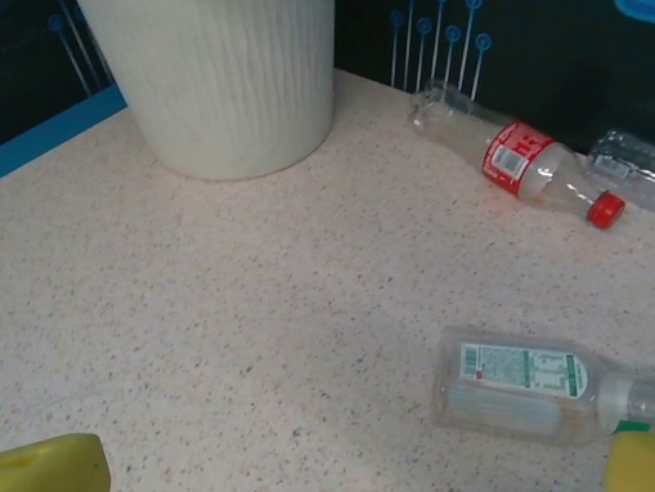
Seen from the wrist camera, the white label at (555,372) is offset from the fingertips by 12.6 cm right.
To bring the tool in line with the red cap, nudge it right.
Along where the gripper points, the separation between its tips and the red cap is 34.2 cm.
In the pointing direction, the distance still to close between the jaws and the white label at (555,372) is 18.3 cm.
